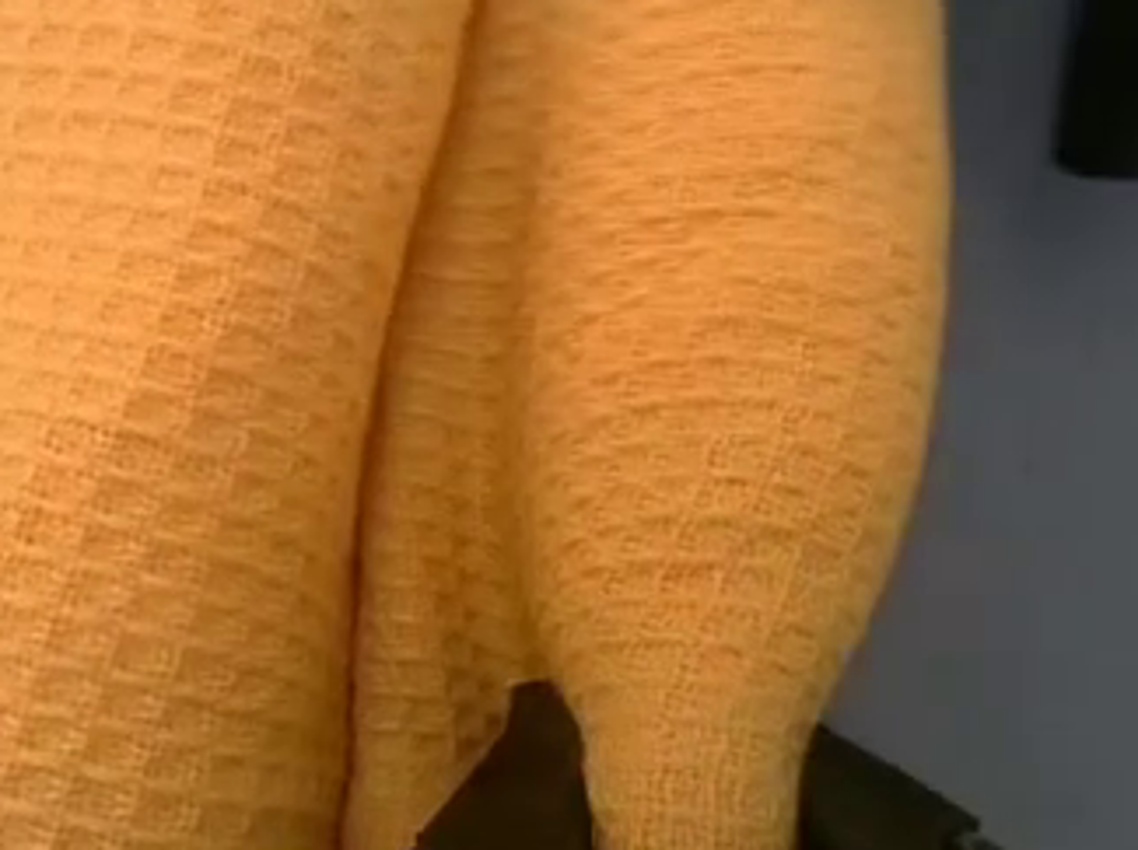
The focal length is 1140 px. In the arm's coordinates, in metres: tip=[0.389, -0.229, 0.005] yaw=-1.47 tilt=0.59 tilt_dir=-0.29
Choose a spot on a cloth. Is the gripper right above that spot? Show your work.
Cloth: at (190, 341)
Spot straight below the gripper: (609, 763)
Gap right in the image: about -0.044 m
Gap up in the image: about 0.037 m
Image right, in the arm's axes = (cos(yaw), sin(yaw)) = (cos(-1.47), sin(-1.47)) = (0.101, -0.995)
Image up, in the arm's axes = (-sin(yaw), cos(yaw)) = (0.995, 0.101)
Move = gap right * image right + gap up * image up = -0.044 * (0.101, -0.995) + 0.037 * (0.995, 0.101) = (0.032, 0.048) m
New position = tip + move = (0.389, -0.229) + (0.032, 0.048) = (0.421, -0.181) m
Length of the move = sqrt(0.032^2 + 0.048^2) = 0.058 m
Lined up (within 0.02 m)? 0.058 >= 0.02, so no
